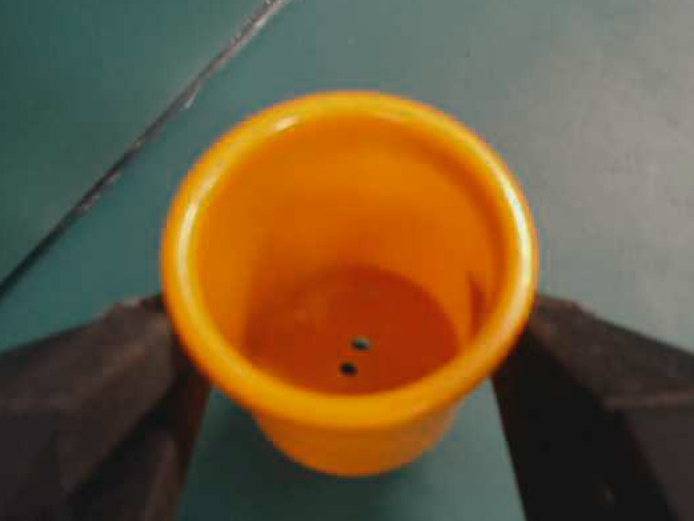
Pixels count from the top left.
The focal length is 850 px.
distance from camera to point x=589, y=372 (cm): 10.7
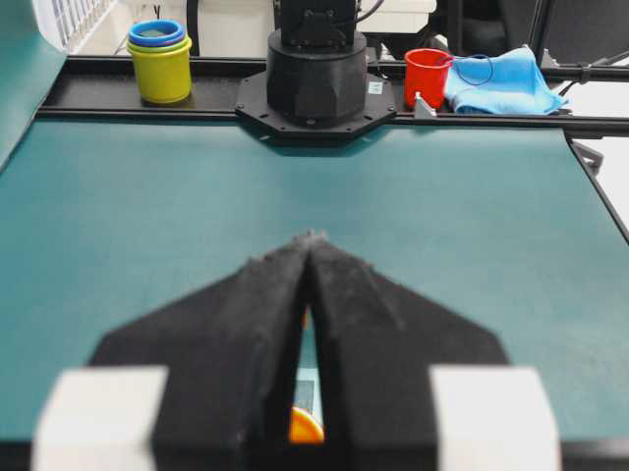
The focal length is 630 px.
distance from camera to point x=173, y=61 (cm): 86.4
